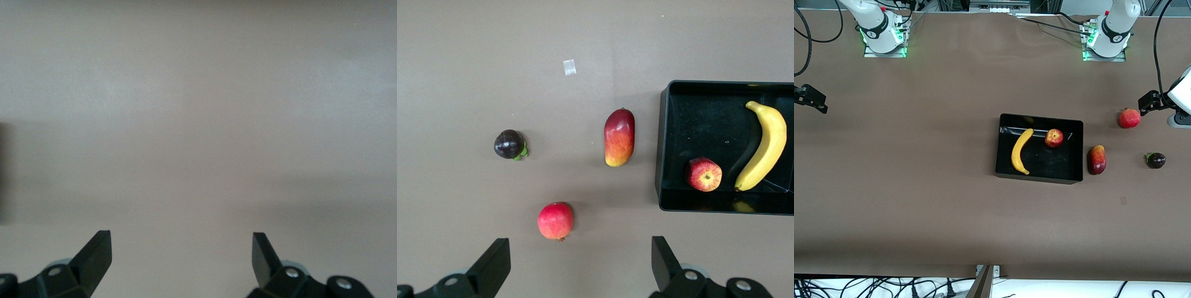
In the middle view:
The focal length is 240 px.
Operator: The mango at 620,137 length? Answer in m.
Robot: about 0.115 meters
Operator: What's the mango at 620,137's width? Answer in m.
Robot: about 0.061 meters
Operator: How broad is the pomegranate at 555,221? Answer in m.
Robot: about 0.078 meters
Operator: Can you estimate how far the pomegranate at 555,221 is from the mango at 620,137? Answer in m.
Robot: about 0.224 meters
